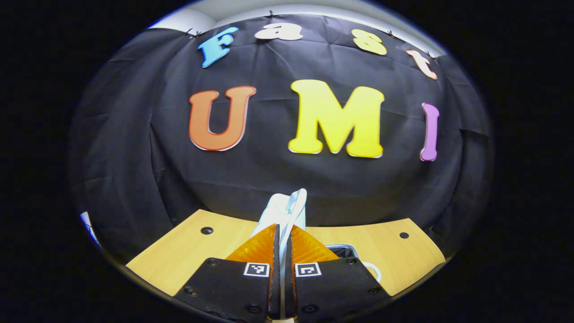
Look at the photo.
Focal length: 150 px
In the comparison between the desk at (188, 253) and point (386, 232), the closer to the camera is the desk at (188, 253).
The picture puts point (208, 127) at a depth of 0.45 m.
In camera coordinates, point (329, 124) has a depth of 0.41 m.
